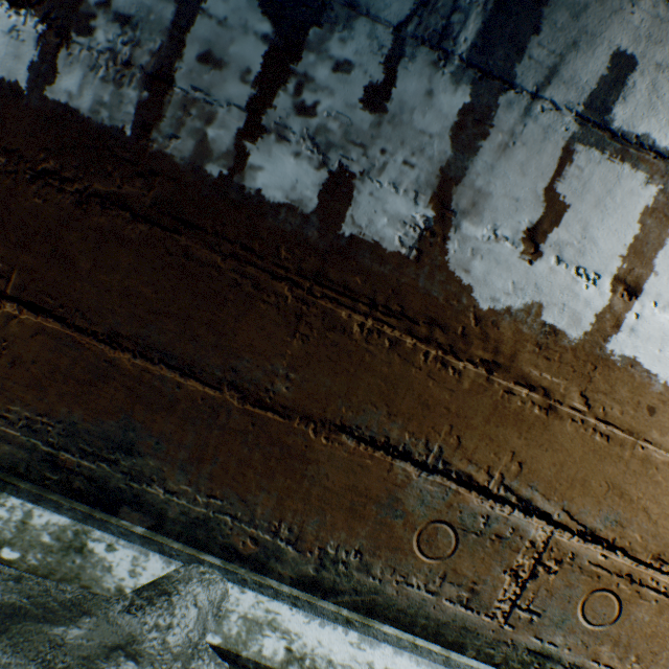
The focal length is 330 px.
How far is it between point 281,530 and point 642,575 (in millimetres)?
1014

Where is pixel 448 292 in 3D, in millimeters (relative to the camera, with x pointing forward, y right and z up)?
(862, 295, 109)

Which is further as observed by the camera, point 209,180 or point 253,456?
point 253,456

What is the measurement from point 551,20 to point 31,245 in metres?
1.39

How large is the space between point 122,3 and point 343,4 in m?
0.52

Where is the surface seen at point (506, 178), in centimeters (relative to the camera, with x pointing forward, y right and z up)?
(84, 43, 39)

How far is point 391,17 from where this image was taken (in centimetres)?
80

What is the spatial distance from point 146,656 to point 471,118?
1.48 metres

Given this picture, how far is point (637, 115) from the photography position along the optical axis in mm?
829

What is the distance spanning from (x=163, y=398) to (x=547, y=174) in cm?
114

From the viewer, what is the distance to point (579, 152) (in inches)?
32.9

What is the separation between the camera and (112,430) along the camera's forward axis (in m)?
0.88

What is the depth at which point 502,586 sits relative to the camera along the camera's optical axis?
3.06ft

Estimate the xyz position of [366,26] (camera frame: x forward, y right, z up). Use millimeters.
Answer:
(806, 77, 741)

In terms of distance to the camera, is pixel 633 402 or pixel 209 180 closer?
pixel 209 180

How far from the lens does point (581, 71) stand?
82 centimetres

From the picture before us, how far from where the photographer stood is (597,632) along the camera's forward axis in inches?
37.4

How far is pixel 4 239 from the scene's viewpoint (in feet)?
2.76

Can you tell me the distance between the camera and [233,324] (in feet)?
2.83

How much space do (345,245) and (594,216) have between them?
636mm
